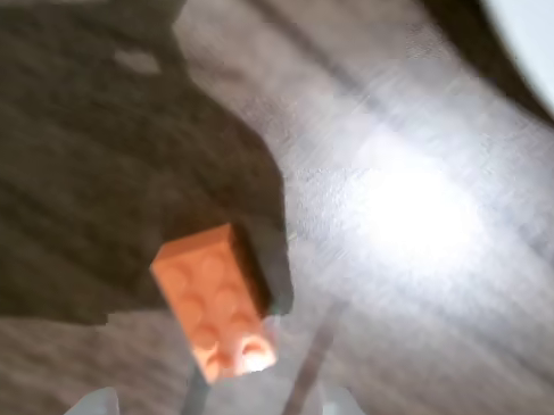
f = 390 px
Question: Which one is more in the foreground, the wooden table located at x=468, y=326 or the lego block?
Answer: the lego block

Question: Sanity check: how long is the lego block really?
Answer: 34 mm

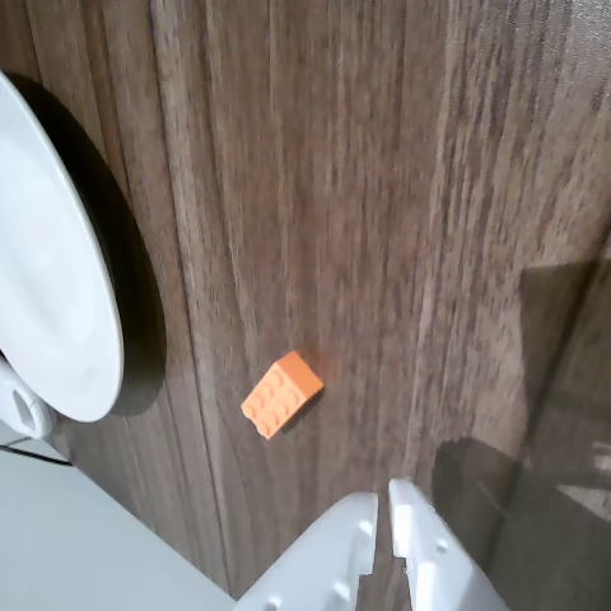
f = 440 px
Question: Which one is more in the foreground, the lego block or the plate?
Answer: the lego block

